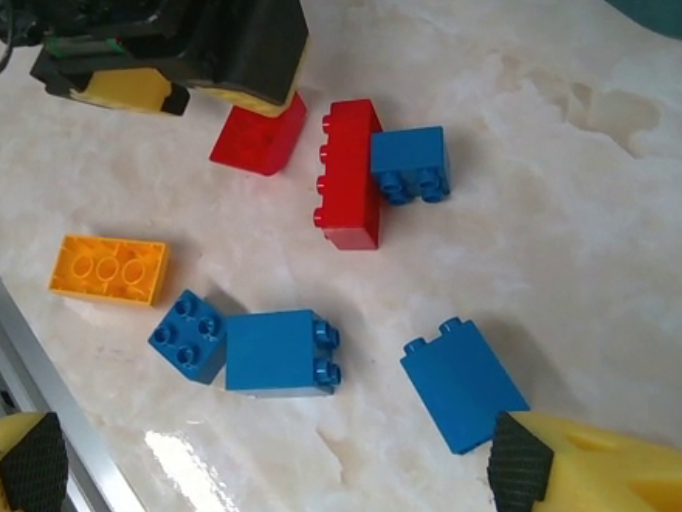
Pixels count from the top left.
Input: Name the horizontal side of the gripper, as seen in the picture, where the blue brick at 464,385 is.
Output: right
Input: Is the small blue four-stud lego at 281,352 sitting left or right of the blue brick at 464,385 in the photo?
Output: left
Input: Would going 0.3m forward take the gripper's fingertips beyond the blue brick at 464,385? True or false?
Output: true
